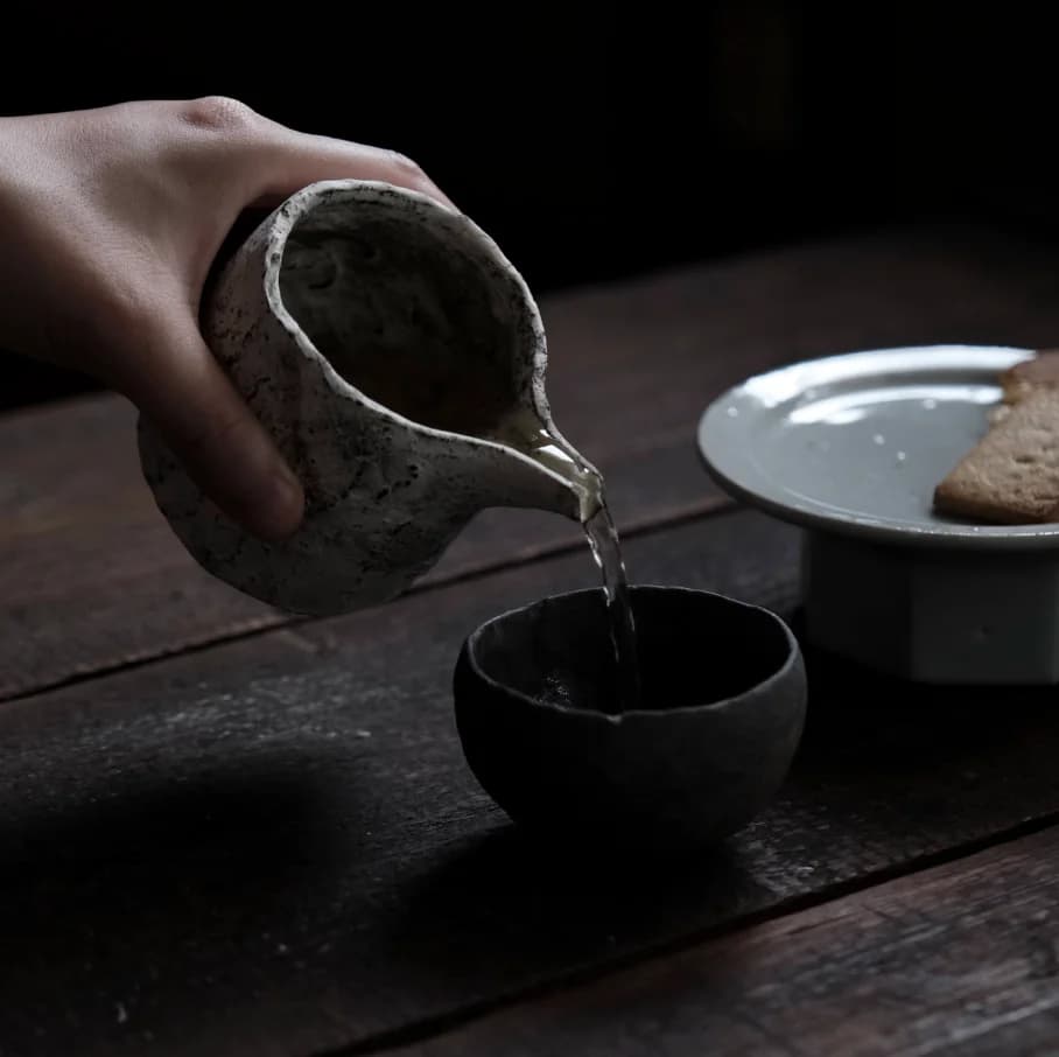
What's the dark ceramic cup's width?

Approximately 3.0 inches

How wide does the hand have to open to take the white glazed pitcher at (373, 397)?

Approximately 3.8 inches

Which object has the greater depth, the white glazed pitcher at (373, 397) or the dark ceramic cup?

The white glazed pitcher

